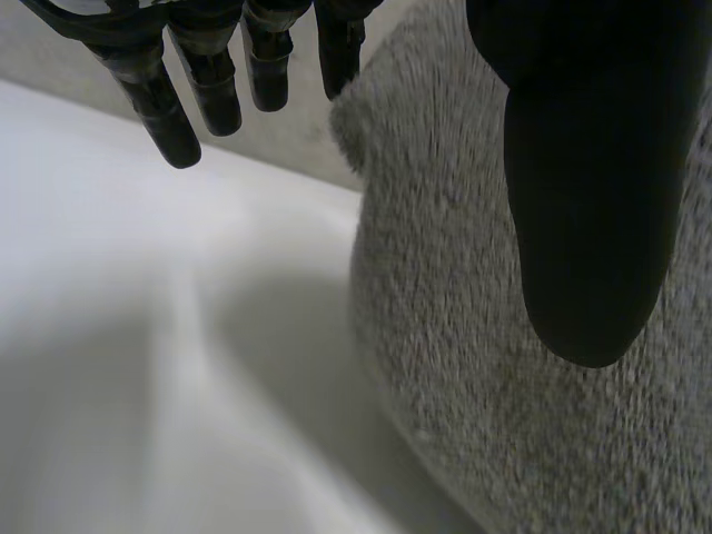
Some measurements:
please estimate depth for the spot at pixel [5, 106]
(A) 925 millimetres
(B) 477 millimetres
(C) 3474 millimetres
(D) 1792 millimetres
B
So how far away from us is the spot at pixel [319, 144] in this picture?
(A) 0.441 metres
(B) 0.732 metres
B
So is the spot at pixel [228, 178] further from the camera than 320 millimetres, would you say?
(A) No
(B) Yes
B
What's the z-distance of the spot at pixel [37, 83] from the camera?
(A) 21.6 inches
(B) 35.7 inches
A
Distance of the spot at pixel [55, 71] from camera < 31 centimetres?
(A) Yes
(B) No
B
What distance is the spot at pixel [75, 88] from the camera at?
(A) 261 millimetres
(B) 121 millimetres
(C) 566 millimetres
C
